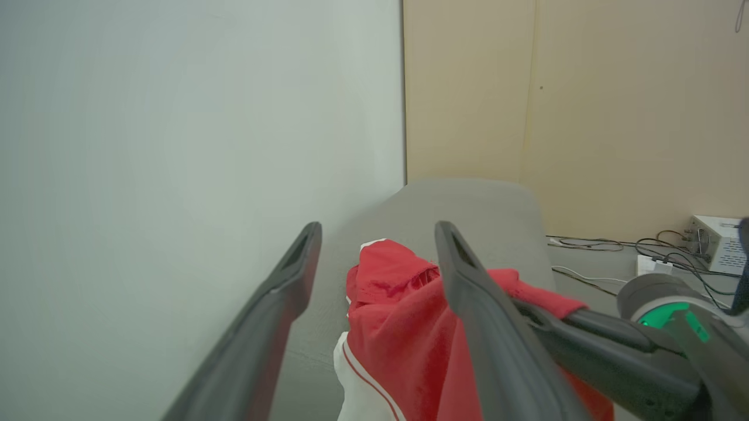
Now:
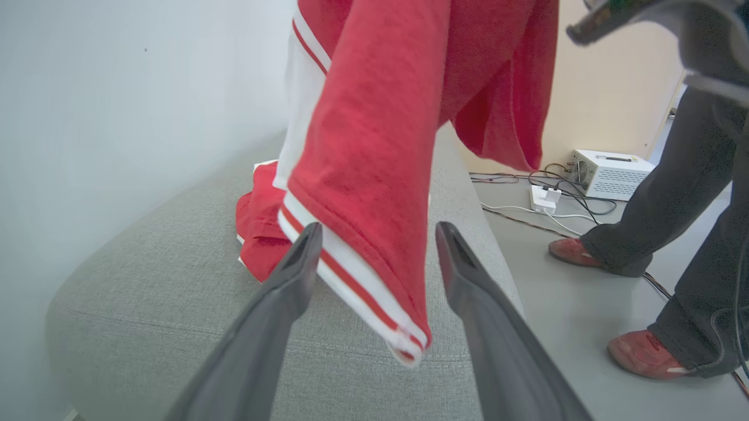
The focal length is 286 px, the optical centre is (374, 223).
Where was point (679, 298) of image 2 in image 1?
out of view
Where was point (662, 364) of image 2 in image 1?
out of view
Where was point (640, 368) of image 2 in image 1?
out of view
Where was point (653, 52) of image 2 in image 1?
out of view
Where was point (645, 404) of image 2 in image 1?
out of view
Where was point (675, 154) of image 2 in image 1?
out of view
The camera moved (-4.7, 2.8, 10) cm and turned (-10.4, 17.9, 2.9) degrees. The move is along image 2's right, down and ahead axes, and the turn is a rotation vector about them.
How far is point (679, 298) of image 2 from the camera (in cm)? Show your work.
In image 1: out of view, so can't triangulate
Depth by eye: about 53.5 cm
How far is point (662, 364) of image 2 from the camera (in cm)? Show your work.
In image 1: out of view, so can't triangulate
Depth by eye: about 52.8 cm
